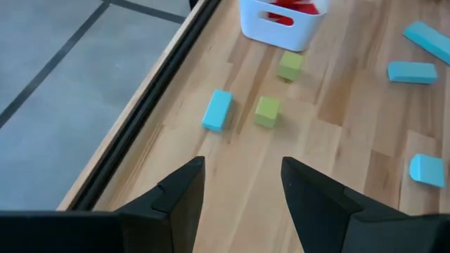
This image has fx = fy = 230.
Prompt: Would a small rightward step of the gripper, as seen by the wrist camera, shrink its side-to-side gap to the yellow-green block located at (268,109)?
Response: yes

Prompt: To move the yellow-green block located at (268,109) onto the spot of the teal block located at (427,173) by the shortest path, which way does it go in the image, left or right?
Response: right

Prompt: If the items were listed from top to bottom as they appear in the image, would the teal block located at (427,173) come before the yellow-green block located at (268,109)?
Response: no

